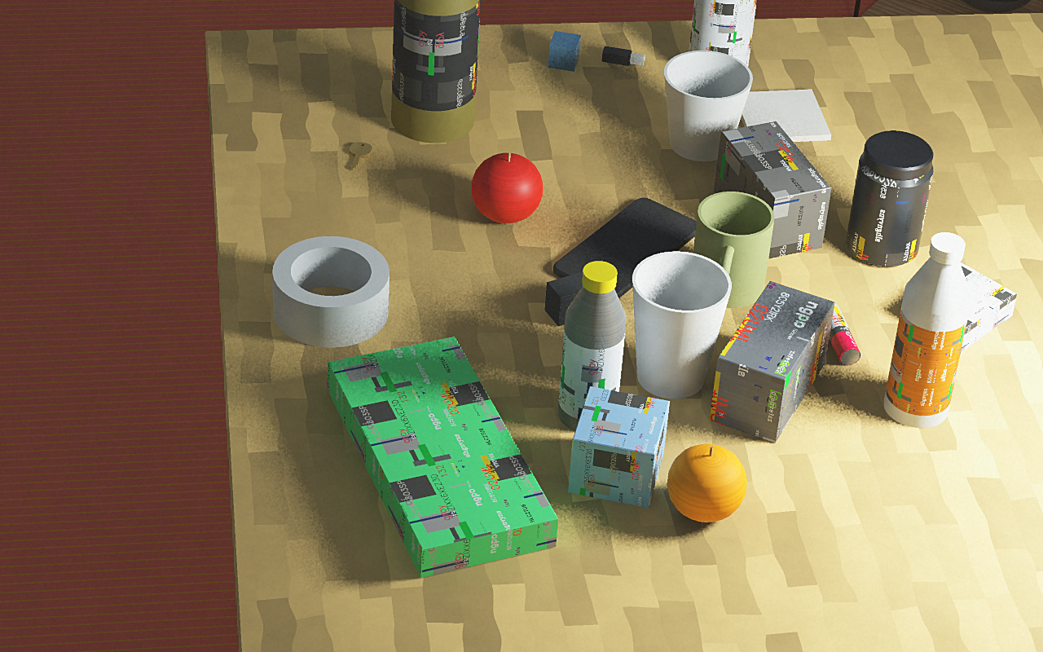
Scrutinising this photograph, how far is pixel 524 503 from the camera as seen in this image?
2.209 metres

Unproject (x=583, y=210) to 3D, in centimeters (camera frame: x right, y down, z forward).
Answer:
(6.3, -11.7, 260.3)

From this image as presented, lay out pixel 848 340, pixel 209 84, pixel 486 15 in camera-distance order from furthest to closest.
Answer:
pixel 486 15, pixel 209 84, pixel 848 340

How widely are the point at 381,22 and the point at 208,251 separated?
680 millimetres

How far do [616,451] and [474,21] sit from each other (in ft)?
1.914

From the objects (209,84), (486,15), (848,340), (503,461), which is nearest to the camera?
(503,461)

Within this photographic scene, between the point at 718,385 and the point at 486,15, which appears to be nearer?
the point at 718,385

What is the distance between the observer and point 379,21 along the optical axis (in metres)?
4.246

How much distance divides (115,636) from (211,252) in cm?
77.8

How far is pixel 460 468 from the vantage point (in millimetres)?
2239

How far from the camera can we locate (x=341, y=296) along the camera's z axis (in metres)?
2.396

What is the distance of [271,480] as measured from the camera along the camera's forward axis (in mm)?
2265

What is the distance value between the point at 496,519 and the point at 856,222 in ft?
1.843

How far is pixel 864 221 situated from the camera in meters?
2.527

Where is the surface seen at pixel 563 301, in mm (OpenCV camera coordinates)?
(40, -23, 2438)

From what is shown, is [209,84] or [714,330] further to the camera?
[209,84]

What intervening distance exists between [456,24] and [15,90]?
5.282 ft

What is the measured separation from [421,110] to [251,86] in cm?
20.7

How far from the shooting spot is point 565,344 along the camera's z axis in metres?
2.296

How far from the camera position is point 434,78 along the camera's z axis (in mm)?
2632

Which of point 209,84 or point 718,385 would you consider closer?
point 718,385

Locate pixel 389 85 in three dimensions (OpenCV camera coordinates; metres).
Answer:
(-0.142, -0.258, 2.762)

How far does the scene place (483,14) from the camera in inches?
168.54
